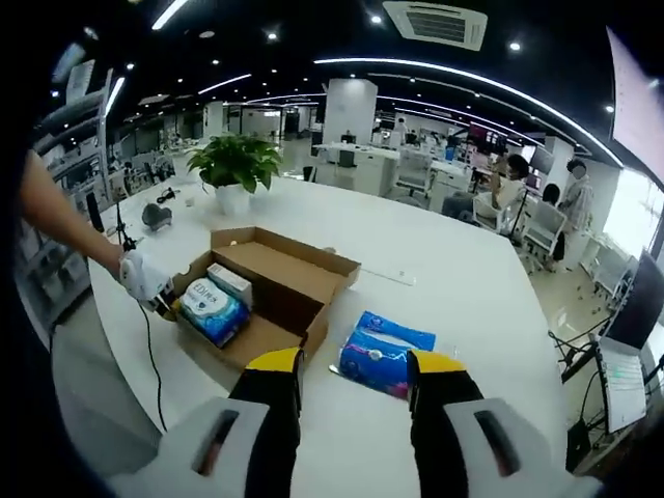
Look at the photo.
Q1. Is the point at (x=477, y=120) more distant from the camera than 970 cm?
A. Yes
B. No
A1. B

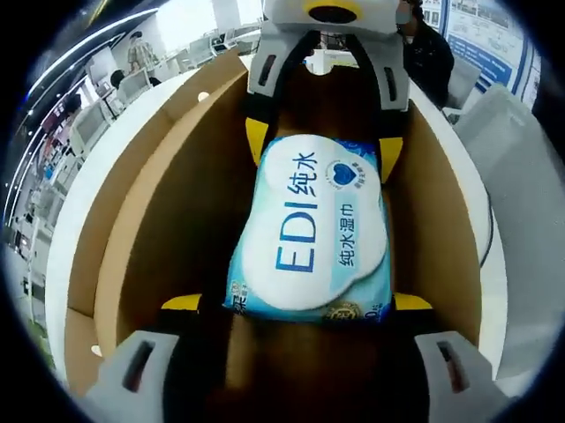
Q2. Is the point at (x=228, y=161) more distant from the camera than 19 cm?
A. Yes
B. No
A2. B

